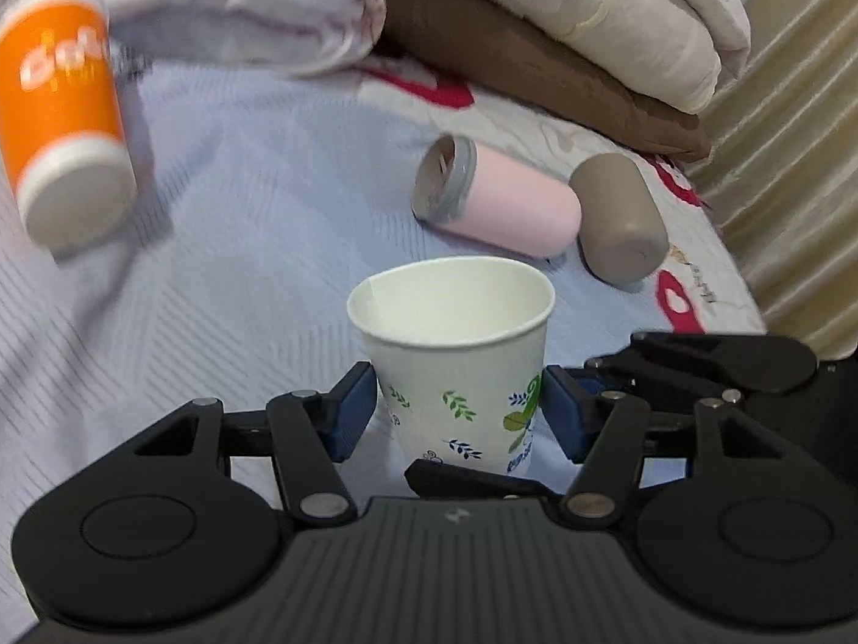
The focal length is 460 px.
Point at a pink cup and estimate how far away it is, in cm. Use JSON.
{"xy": [474, 192], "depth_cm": 27.3}
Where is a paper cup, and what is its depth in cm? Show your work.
Pixel: (460, 409)
Edges: (365, 344), (541, 372)
Apparent span = sqrt((541 - 365)**2 + (372 - 344)**2) = 178 px
Physical span ~ 5.3 cm
Depth = focal length * physical span / apparent span = 460 * 5.3 / 178 = 13.7 cm
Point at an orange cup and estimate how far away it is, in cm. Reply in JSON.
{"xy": [71, 189], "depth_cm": 13.2}
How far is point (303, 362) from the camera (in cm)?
20.0
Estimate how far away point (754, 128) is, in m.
0.995
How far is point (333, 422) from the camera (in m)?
0.104
